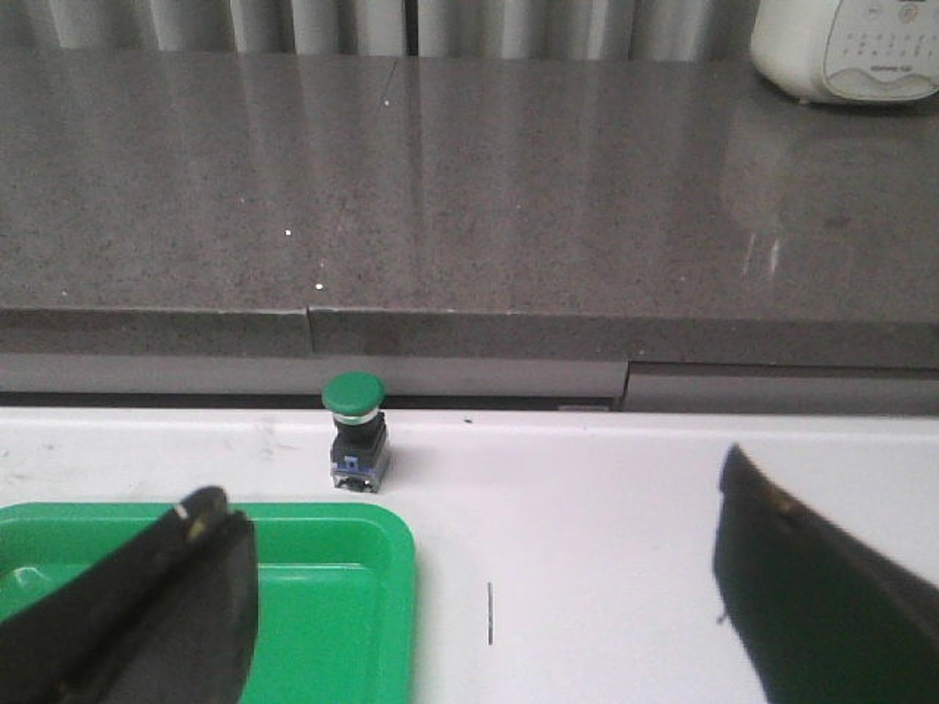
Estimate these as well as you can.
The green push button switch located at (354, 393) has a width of 3.7 centimetres.
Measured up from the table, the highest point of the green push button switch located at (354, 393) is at 7.4 centimetres.
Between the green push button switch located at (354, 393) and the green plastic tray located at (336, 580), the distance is 11.0 centimetres.
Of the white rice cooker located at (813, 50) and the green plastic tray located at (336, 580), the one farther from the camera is the white rice cooker.
